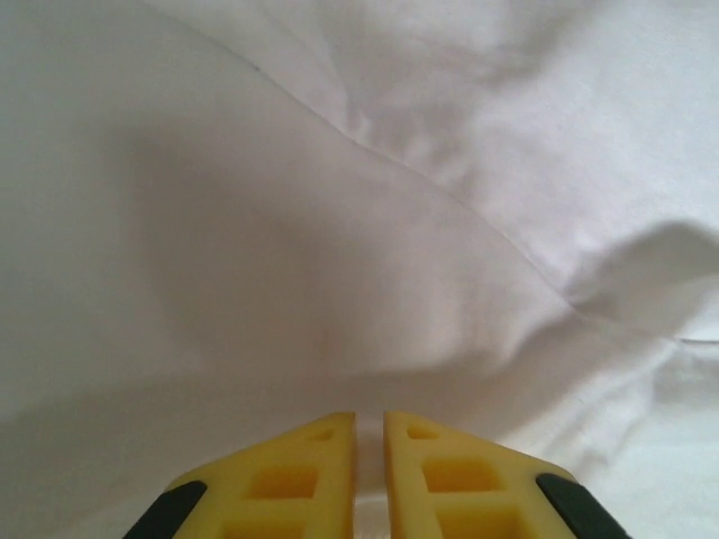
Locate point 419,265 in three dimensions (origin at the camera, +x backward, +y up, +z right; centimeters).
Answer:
(-12.0, 0.1, 1.5)

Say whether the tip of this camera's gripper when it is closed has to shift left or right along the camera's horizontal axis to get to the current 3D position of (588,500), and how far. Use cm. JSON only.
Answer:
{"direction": "right", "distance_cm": 2.8}

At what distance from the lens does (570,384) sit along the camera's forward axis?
138mm

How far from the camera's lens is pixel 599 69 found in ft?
0.400

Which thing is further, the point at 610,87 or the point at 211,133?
the point at 610,87

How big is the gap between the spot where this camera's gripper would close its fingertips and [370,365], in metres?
0.028

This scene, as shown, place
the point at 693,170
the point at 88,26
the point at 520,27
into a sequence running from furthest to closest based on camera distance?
the point at 693,170 > the point at 520,27 > the point at 88,26

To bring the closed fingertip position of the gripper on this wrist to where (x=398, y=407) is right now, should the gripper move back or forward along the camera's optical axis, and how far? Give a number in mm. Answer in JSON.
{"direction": "forward", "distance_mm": 31}

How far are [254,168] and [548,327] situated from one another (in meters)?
0.097

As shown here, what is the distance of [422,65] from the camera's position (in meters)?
0.111

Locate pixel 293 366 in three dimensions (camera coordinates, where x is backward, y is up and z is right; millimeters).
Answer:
(-116, -26, -18)

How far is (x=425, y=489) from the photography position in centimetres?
6.1

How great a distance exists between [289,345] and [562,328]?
3.27 inches

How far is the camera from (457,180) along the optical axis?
11.8cm

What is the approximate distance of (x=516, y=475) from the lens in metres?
0.064

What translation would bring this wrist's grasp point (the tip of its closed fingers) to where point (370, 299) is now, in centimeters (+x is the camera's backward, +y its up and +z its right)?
(-2.4, 2.7, 0.0)

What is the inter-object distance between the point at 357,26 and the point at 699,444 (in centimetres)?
18.0

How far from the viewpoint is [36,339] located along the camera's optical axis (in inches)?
3.94

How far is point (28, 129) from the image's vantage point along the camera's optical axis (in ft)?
0.306

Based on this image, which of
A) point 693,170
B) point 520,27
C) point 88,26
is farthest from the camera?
point 693,170

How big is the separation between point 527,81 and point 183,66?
0.088 metres

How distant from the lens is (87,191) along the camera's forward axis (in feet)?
0.321

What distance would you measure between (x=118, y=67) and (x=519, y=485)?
112 mm

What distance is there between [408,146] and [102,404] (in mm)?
100

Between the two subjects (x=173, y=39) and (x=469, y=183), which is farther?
(x=469, y=183)

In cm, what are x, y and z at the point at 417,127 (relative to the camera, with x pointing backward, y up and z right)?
(-11.3, 3.7, 1.4)
